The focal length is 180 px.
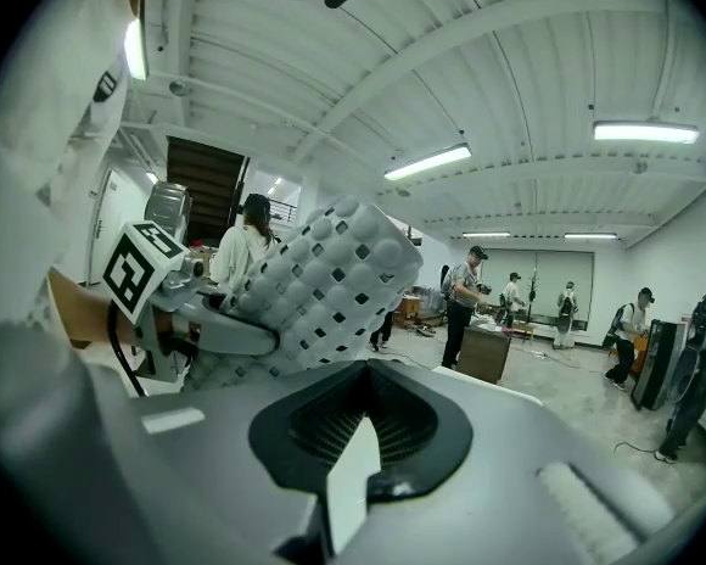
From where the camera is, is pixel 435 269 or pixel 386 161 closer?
pixel 386 161

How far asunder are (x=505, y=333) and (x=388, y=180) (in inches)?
112.80

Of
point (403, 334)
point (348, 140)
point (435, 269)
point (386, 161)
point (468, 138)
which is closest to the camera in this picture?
point (468, 138)

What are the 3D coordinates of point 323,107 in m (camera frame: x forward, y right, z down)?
(1.464, -0.357, -1.848)

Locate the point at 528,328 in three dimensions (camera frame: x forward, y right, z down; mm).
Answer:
(3289, 4227, 1205)

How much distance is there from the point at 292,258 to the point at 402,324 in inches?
176.67

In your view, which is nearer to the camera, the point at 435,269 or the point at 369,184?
the point at 369,184

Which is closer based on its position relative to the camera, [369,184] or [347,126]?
[347,126]

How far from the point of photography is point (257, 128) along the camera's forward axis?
69.96 inches

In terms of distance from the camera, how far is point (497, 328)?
164.5 cm

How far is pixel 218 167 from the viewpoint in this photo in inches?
88.63

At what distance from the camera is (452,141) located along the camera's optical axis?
5.253 ft

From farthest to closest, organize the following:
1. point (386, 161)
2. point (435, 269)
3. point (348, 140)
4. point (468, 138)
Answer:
point (435, 269) > point (386, 161) > point (348, 140) > point (468, 138)

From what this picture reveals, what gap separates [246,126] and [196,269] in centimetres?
277.5

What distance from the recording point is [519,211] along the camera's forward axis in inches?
104.59

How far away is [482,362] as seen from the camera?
1.55 m

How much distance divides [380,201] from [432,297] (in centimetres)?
370.0

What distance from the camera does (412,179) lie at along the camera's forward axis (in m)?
2.69

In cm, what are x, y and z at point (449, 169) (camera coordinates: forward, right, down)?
(216.2, 139.5, -163.3)

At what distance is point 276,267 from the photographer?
14.9 cm

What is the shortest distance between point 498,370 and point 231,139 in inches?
163.05

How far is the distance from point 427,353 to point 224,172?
177.42 inches

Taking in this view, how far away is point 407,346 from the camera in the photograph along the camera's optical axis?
3.11 meters
